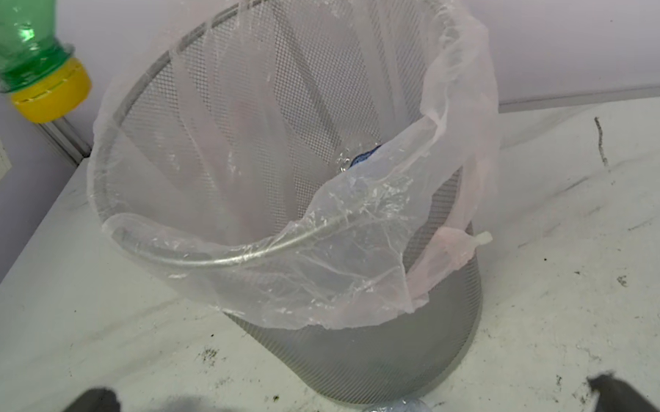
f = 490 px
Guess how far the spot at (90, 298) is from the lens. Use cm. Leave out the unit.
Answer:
69.1
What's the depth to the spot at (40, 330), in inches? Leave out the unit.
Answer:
27.2
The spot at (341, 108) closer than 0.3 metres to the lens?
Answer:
no
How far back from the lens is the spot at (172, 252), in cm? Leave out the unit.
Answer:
27.1
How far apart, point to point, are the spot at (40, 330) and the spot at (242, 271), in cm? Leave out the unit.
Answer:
55.8
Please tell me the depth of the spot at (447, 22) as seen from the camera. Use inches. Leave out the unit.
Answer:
11.9
